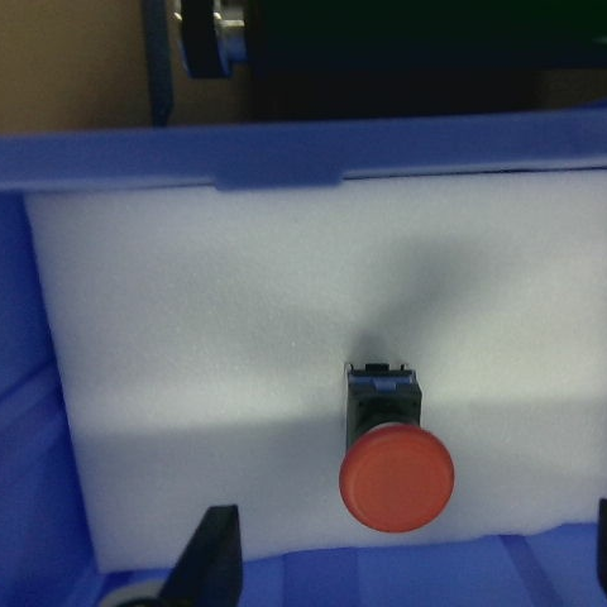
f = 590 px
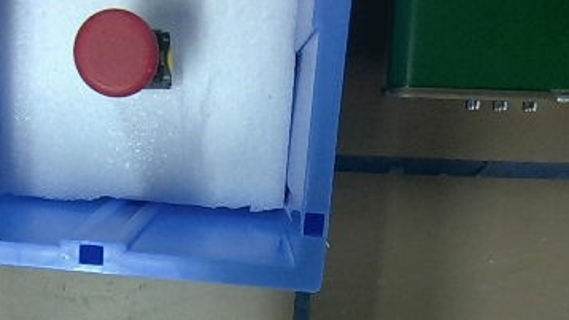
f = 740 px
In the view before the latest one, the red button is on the right.
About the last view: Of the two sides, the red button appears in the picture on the left.
